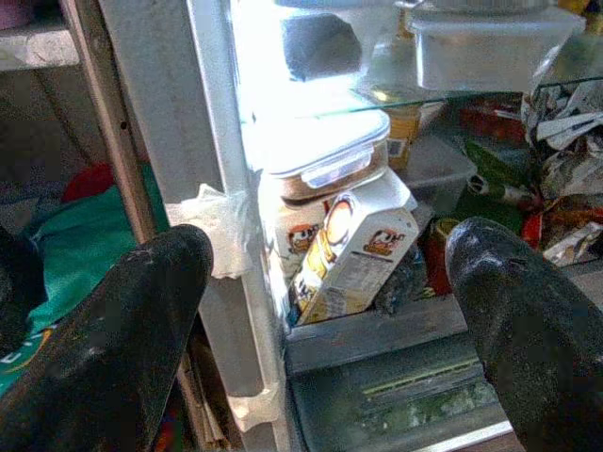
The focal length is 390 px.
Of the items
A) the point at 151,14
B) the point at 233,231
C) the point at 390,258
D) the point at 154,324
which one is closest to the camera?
the point at 154,324

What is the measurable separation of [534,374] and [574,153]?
0.48 meters

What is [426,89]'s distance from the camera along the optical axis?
0.31 m

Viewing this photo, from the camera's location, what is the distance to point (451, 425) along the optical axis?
467 millimetres

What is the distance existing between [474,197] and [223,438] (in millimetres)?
559

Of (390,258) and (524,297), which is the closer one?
(524,297)

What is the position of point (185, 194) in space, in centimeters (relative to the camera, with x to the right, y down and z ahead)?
(-4.7, -1.2, 15.2)

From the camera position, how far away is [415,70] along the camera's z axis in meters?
0.34

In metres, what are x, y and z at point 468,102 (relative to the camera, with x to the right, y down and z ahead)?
(0.225, -0.167, 0.527)

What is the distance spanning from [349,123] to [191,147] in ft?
0.78

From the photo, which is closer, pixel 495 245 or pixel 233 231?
pixel 495 245

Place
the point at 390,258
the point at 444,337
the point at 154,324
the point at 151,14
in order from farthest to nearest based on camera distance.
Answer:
the point at 444,337 → the point at 390,258 → the point at 151,14 → the point at 154,324

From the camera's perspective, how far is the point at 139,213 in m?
0.34

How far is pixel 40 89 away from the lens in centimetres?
59.5

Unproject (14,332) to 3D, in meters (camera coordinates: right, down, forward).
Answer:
(-0.319, 0.120, 0.420)

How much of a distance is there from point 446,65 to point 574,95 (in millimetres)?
289

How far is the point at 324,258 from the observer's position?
416 mm

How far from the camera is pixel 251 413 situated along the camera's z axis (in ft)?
0.82

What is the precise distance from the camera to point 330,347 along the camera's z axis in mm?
467

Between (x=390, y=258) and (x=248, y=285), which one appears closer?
(x=248, y=285)

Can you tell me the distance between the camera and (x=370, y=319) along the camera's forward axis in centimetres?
45.4

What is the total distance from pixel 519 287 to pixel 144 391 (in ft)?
0.23

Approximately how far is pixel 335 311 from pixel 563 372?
38.7cm
